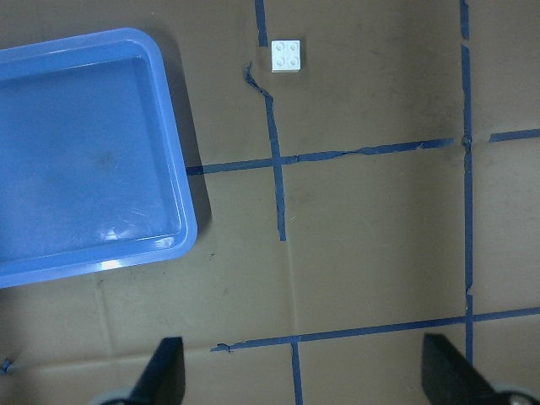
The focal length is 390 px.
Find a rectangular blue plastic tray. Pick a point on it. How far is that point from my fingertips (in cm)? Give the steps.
Where the fingertips would meet: pixel (300, 343), depth ~ 16.0 cm
Rectangular blue plastic tray: pixel (96, 198), depth ~ 48.4 cm
Forward = object depth - fingertip depth = 48.4 - 16.0 = 32.4 cm
Right of the fingertips ~ -22.8 cm
Down from the fingertips ~ -6.2 cm
Total distance = sqrt(forward**2 + right**2 + down**2) = sqrt(32.4**2 + (-22.8)**2 + (-6.2)**2) = 40.1 cm
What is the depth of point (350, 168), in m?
0.485
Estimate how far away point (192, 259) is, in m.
0.503
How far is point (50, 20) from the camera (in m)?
0.446
